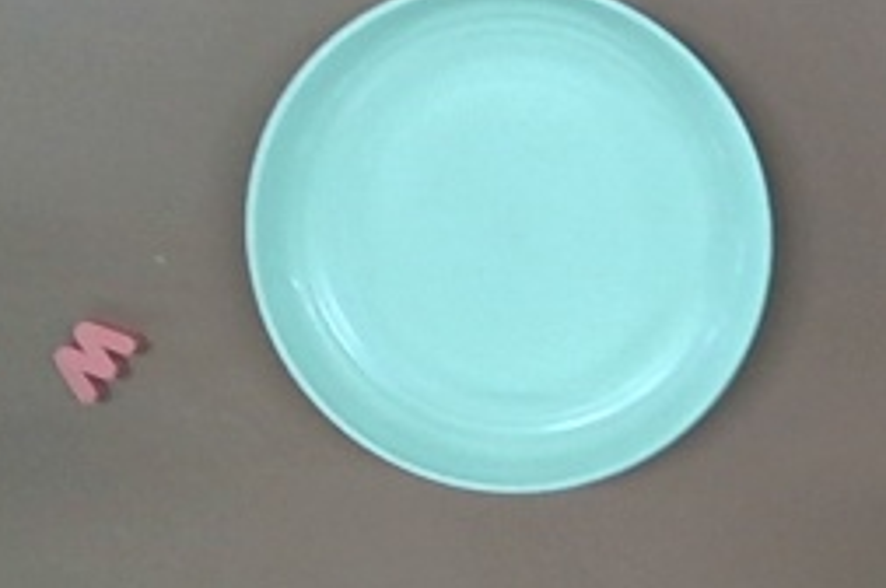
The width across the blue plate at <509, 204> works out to 19.9 cm.
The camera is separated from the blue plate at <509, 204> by 52.8 cm.
